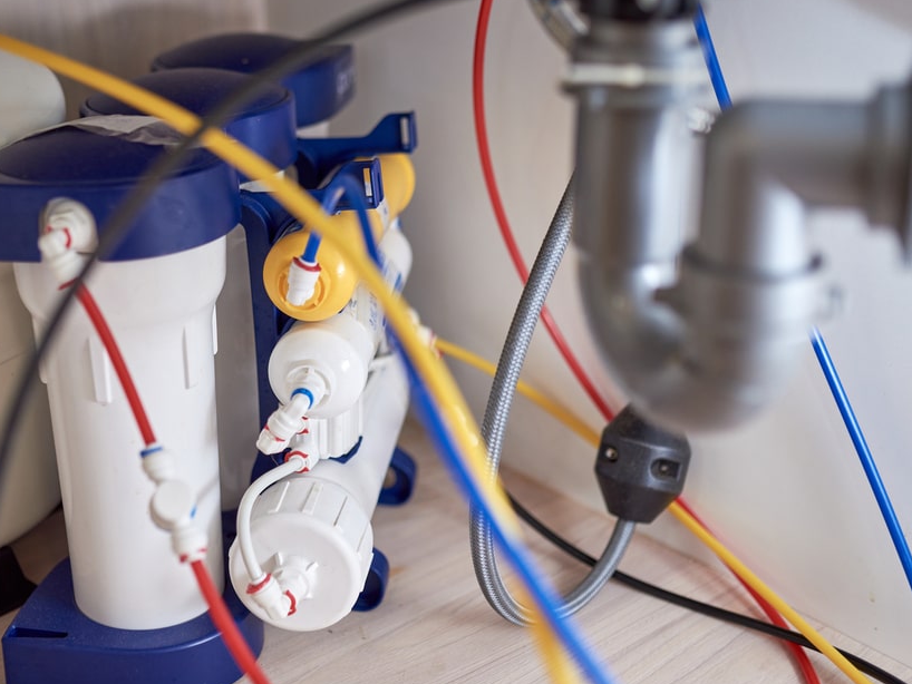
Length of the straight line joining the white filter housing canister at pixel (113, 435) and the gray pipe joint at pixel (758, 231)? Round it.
0.45 meters
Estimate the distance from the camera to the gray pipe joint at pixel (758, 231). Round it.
0.68 meters
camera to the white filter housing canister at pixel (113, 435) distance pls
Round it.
0.95 meters
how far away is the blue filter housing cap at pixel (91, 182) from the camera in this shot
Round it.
0.89 meters
